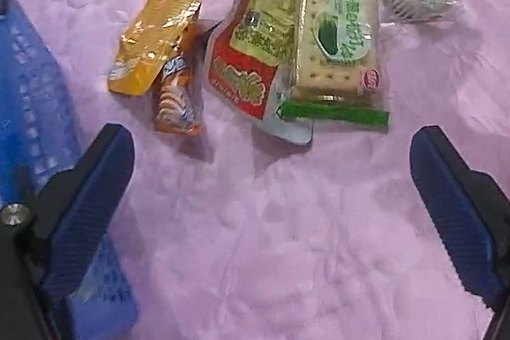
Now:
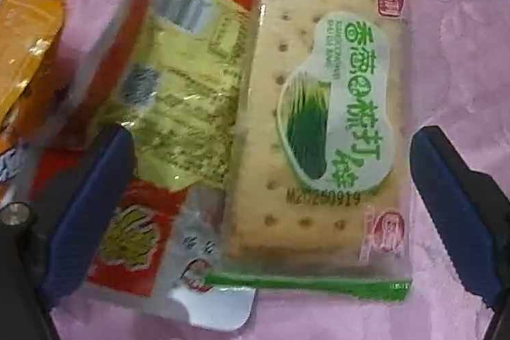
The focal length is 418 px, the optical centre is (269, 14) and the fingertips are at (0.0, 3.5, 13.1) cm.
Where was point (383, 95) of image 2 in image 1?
[363, 20]
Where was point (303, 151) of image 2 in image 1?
[326, 43]
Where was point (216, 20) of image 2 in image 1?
out of view
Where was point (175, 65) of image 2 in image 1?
[266, 10]
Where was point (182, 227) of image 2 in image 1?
[275, 85]
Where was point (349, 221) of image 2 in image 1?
[351, 75]
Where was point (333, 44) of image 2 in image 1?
[337, 0]
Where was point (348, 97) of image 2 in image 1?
[346, 21]
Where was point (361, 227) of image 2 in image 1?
[357, 77]
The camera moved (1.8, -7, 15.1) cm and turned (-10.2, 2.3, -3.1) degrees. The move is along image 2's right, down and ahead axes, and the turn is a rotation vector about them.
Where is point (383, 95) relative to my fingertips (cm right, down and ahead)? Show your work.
In image 1: (363, 20)
Lens distortion: small
Corrected for the turn = (363, 20) rotated by (10.2, -2.3, 3.1) degrees = (348, -50)
Shift in y = -50 - 95 = -145 px
Pixels from centre = -50 - 14 = -64 px
Depth = (focal length · move down - pixels from centre · move ahead) / shift = (418 · (-7) - (-64) · 15.1) / (-145) = (-2926 - (-966.4)) / (-145) = -1959.6 / (-145) = 13.5 cm
Right of the camera = (x - centre x) · depth / focal length = (383 - 269) · 13.5 / 418 = 3.7 cm
Down from the camera = (y - centre y) · depth / focal length = (95 - 14) · 13.5 / 418 = 2.6 cm
Offset = (right, down, depth) - fingertips = (3.7, 2.6, 13.5) - (0.0, 3.5, 13.1) = (3.7, -0.9, 0.4) cm
Would the fingertips close on that exact spot? maybe
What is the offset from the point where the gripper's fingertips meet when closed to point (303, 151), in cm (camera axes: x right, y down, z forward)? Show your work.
In image 1: (326, 43)
Lens distortion: small
Corrected for the turn = (326, 43) rotated by (10.2, -2.3, 3.1) degrees = (309, -29)
Shift in y = -29 - 151 = -180 px
Pixels from centre = -29 - 14 = -43 px
Depth = (focal length · move down - pixels from centre · move ahead) / shift = (418 · (-7) - (-43) · 15.1) / (-180) = (-2926 - (-649.3)) / (-180) = -2276.7 / (-180) = 12.6 cm
Right of the camera ≈ 1.1 cm
Down from the camera ≈ 4.3 cm
Offset = (right, down, depth) - fingertips = (1.1, 4.3, 12.6) - (0.0, 3.5, 13.1) = (1.1, 0.8, -0.5) cm
Would the fingertips close on that exact spot? yes
